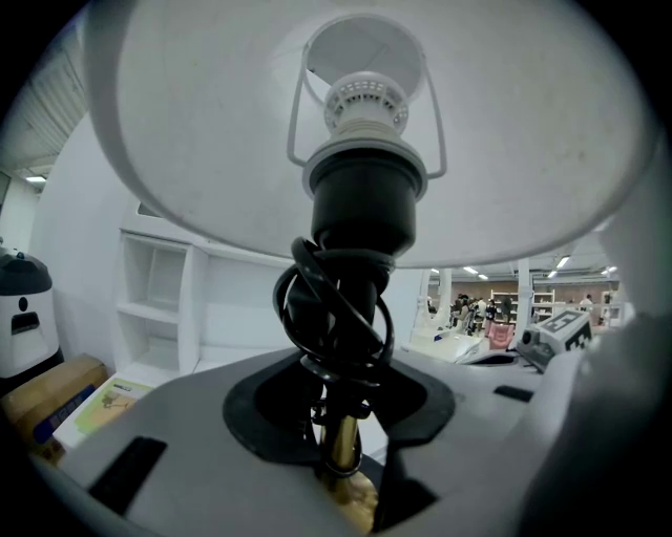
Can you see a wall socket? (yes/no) No.
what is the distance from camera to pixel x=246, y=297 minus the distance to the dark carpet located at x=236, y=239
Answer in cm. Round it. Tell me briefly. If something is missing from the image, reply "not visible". not visible
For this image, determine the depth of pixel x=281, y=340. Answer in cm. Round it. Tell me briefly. Approximately 76 cm.
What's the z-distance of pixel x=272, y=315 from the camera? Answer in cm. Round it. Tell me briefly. Close to 75 cm.
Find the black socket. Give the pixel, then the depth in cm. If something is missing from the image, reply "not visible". x=365, y=199, 8 cm
